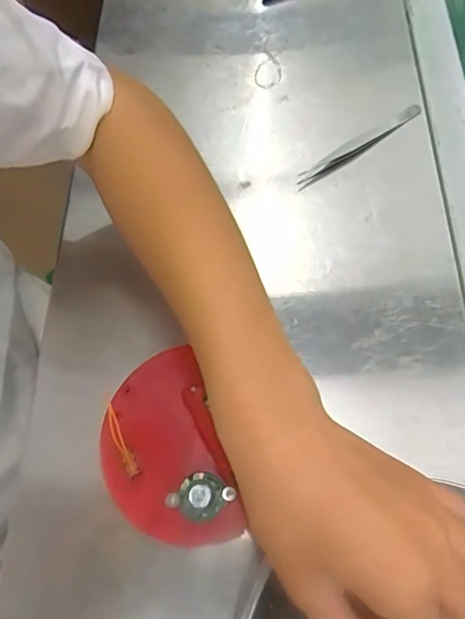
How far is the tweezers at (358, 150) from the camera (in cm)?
44.2
